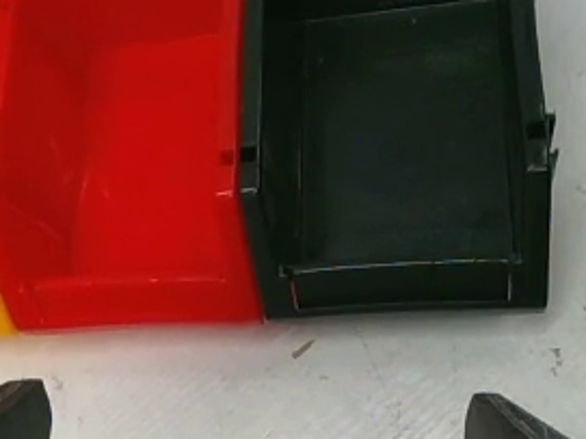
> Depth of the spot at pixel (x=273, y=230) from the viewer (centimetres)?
35.5cm
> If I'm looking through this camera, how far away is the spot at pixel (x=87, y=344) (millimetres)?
419mm
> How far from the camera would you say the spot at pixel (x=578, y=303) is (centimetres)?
37.5cm
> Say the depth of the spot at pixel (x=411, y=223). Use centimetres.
40.3cm
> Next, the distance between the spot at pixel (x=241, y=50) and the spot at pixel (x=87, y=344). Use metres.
0.164m
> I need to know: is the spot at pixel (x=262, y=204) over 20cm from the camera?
yes
